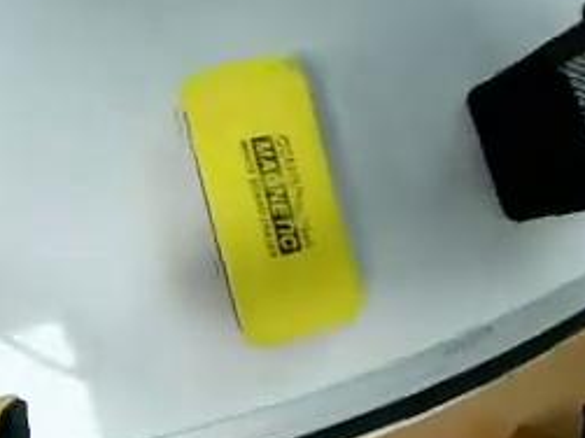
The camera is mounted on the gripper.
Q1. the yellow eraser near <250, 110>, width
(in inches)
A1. I'd put it at 1.9in.

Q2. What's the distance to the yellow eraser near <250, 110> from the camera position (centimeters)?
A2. Roughly 18.6cm.

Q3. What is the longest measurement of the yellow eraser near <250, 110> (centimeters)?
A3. Around 10.6cm, longest side.

